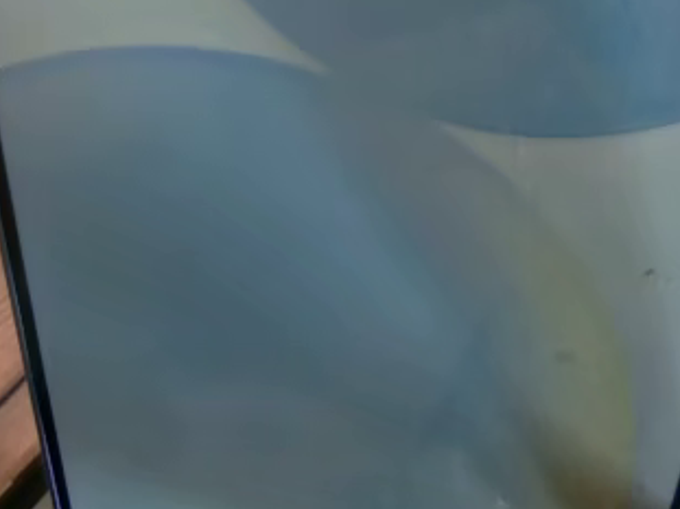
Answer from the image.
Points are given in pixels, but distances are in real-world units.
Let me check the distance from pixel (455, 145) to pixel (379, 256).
13 mm
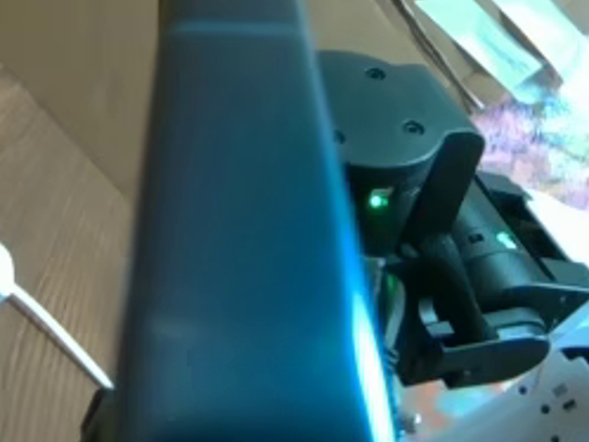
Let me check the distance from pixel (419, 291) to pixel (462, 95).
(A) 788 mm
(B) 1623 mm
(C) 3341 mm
(A) 788 mm
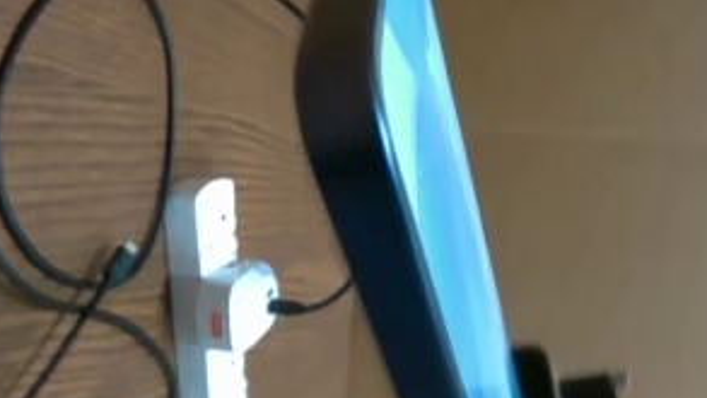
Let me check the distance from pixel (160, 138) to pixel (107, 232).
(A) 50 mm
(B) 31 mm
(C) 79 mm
(C) 79 mm
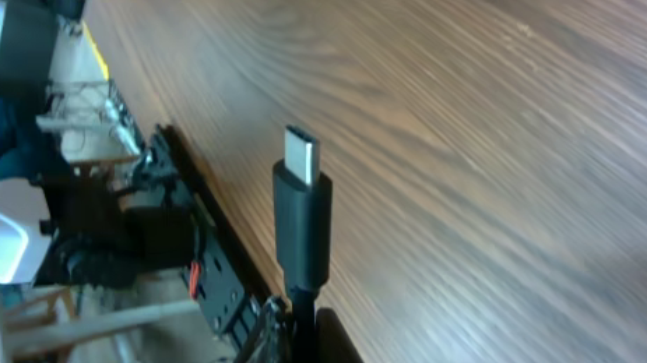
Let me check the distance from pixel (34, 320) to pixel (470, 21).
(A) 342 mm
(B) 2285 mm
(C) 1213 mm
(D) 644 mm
(B) 2285 mm
